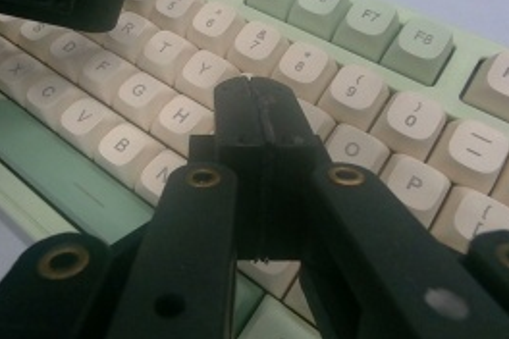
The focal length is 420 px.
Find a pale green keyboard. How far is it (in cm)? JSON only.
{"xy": [62, 110], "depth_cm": 14.6}
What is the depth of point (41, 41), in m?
0.16
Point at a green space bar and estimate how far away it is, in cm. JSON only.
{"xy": [91, 197], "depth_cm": 12.8}
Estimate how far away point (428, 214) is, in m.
0.11
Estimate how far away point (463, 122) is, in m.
0.12
